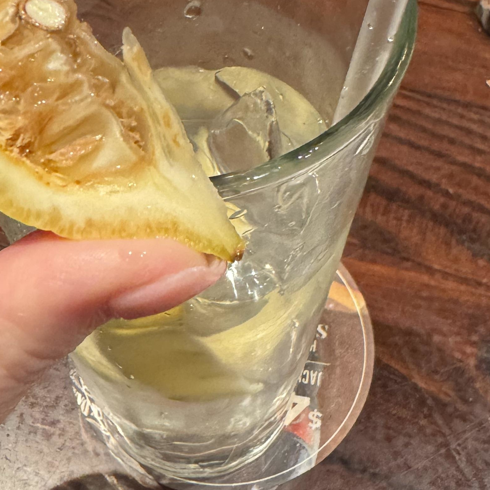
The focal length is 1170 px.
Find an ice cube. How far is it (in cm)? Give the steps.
Pixel: (245, 133)
Edges: (221, 170), (270, 96)
Size in pixels = √((270 − 221)² + (170 − 96)²) = 89 px
Real size ≈ 2.2 cm
Distance from the camera = focal length × real size ÷ size in pixels = 1170 × 2.2 ÷ 89 = 28.9 cm
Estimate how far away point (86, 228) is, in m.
0.200
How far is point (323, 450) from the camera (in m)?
0.286
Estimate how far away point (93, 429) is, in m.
0.295
